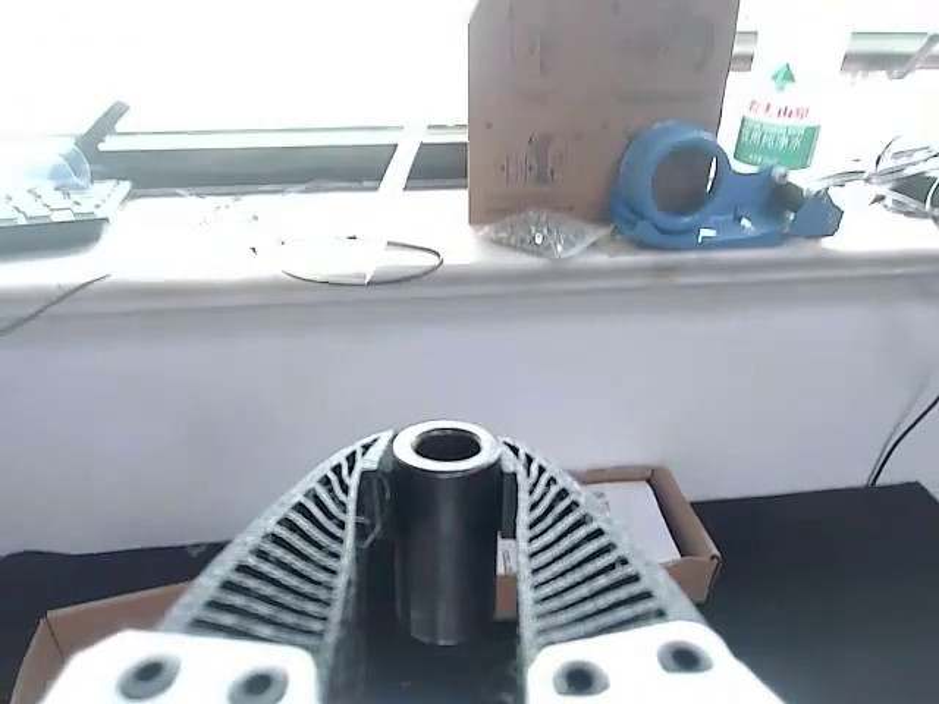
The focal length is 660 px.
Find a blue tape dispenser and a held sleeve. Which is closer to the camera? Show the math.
Blue tape dispenser: pixel (703, 182), depth ≈ 47.7 cm
Held sleeve: pixel (445, 558), depth ≈ 12.5 cm
Compare the depths: 12.5 < 47.7
Closer: held sleeve
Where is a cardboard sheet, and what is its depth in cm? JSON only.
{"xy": [602, 103], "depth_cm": 46.3}
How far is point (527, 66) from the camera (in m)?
0.45
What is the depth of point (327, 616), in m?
0.09
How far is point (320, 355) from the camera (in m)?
0.52
